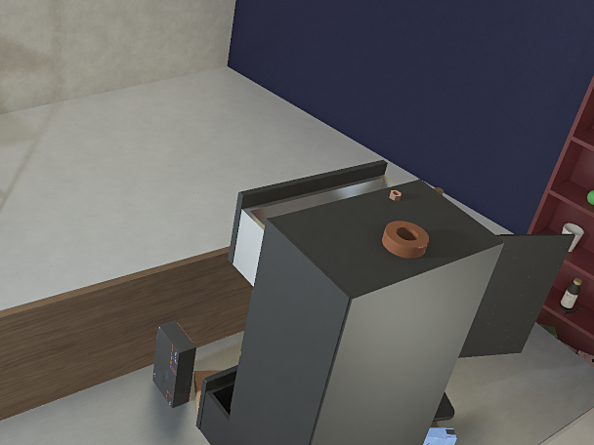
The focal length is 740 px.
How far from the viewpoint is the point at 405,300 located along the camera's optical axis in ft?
3.315

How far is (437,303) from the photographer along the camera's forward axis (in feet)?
3.518

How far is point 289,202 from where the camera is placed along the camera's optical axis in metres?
1.149

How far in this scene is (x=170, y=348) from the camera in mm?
1548

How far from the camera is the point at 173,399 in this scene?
159.3 centimetres

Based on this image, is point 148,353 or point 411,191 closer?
point 411,191

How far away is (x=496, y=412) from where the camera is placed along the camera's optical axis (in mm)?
1757

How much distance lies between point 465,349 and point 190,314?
0.673 meters

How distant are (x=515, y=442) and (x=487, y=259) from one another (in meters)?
0.777

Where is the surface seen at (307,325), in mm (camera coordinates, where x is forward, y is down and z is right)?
(1016, 141, 14)

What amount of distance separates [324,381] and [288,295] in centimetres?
12.7

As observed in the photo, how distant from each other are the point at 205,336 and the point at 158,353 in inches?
13.61

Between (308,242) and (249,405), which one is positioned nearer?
(308,242)

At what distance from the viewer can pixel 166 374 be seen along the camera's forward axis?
1.593 metres

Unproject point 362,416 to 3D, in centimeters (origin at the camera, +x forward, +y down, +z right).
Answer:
(113.0, 29.5, 10.0)

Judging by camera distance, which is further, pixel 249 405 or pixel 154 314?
pixel 154 314

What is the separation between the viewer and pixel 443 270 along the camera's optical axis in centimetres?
102.9
